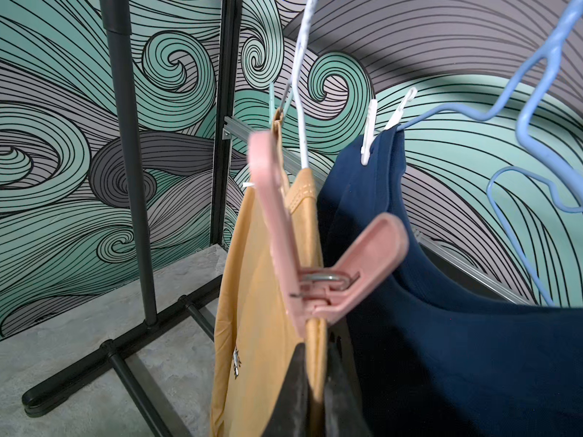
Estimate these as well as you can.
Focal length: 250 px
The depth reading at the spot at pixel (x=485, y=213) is 0.350 meters.
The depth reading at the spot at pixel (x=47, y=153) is 0.465 meters.
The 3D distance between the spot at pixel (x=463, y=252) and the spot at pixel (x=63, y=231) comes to 0.767 meters.
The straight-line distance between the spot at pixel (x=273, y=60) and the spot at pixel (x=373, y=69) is 0.233 meters.
